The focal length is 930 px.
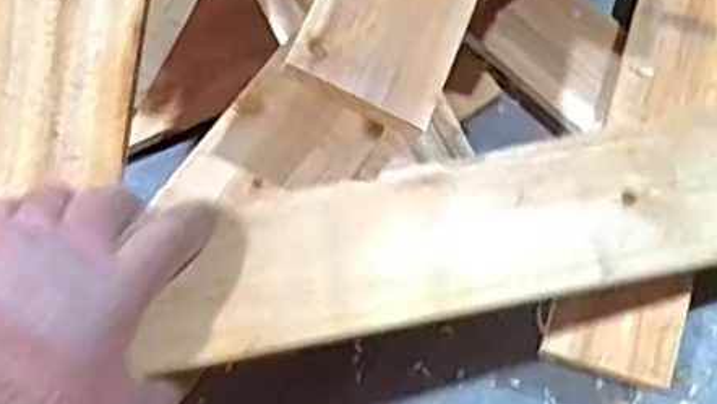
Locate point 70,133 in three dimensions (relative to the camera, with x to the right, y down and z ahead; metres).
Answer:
(-0.151, -0.035, 0.498)

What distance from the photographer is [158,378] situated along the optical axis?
0.45 meters

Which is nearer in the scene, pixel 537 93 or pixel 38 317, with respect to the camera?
pixel 38 317

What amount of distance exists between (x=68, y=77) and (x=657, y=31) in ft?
1.25

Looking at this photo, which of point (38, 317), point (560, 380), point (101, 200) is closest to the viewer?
point (38, 317)

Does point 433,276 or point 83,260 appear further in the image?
point 433,276

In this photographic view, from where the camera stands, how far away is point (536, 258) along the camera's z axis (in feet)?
1.63

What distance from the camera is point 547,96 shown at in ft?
2.12

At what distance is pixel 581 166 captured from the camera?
527 millimetres

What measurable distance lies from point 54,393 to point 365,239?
17.2cm

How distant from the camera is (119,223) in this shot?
1.444 feet

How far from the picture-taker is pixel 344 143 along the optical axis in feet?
1.78

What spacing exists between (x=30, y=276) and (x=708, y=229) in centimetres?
36.6

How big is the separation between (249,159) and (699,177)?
0.26 m

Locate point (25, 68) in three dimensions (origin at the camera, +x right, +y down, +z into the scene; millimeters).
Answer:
(-170, -68, 489)

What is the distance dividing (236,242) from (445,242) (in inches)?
4.29

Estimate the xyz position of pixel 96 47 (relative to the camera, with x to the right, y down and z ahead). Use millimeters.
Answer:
(-135, -79, 493)

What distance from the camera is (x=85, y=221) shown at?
1.403 ft

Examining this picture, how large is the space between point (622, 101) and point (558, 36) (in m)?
0.07

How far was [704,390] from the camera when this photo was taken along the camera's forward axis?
1.909 ft

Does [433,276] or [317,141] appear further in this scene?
[317,141]

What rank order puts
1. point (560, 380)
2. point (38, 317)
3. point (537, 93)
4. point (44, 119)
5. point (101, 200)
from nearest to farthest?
1. point (38, 317)
2. point (101, 200)
3. point (44, 119)
4. point (560, 380)
5. point (537, 93)

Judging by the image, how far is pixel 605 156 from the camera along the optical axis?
0.53m
